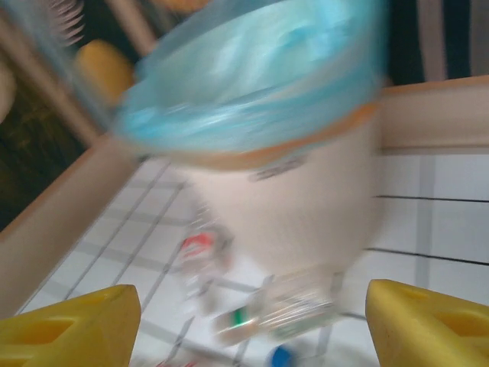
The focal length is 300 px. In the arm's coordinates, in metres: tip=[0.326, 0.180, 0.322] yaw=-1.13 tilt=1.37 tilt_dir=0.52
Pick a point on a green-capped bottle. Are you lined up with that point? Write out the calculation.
Green-capped bottle: pixel (283, 313)
Going straight down, the gripper lands: below the image
Error right in the image ≈ -0.063 m
Error up in the image ≈ 0.159 m
Image right, in the arm's axes = (cos(yaw), sin(yaw)) = (cos(-1.13), sin(-1.13)) = (0.427, -0.904)
Image up, in the arm's axes = (-sin(yaw), cos(yaw)) = (0.904, 0.427)
Move = error right × image right + error up × image up = -0.063 × (0.427, -0.904) + 0.159 × (0.904, 0.427) = (0.117, 0.125) m
Target = tip + move = (0.326, 0.180) + (0.117, 0.125) = (0.443, 0.305) m
Length of the move = √(0.117² + 0.125²) = 0.171 m
Lined up (within 0.02 m)? 0.171 ≥ 0.02, so no
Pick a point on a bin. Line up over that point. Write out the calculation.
Bin: pixel (298, 176)
Going straight down, the gripper lands: below the image
Error right in the image ≈ 0.016 m
Error up in the image ≈ 0.165 m
Image right, in the arm's axes = (cos(yaw), sin(yaw)) = (cos(-1.13), sin(-1.13)) = (0.427, -0.904)
Image up, in the arm's axes = (-sin(yaw), cos(yaw)) = (0.904, 0.427)
Move = error right × image right + error up × image up = 0.016 × (0.427, -0.904) + 0.165 × (0.904, 0.427) = (0.156, 0.056) m
Target = tip + move = (0.326, 0.180) + (0.156, 0.056) = (0.482, 0.236) m
Length of the move = √(0.156² + 0.056²) = 0.166 m
Lined up before moving (within 0.02 m)? 0.166 ≥ 0.02, so no
